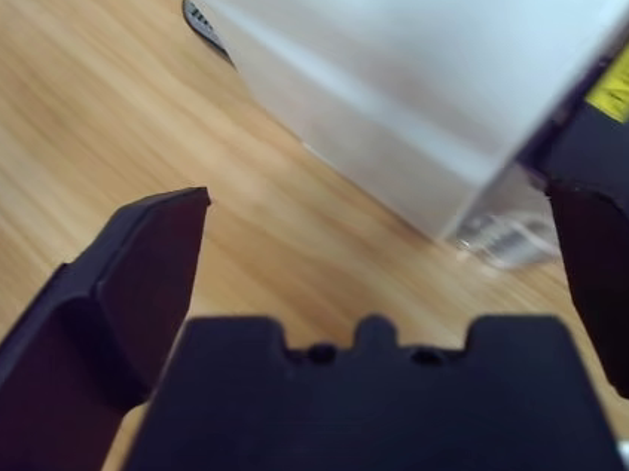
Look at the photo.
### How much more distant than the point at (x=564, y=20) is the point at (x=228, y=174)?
235 millimeters

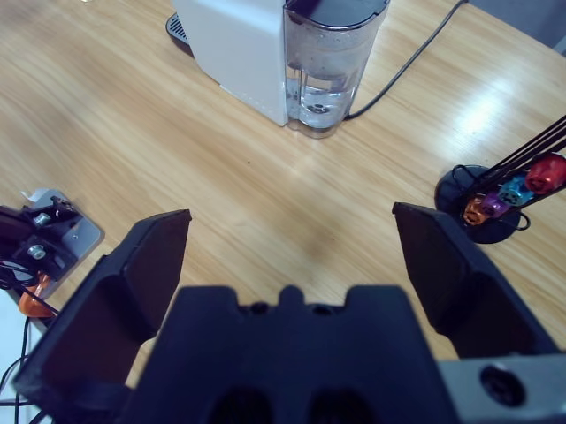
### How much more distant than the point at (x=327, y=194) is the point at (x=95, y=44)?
78 millimeters

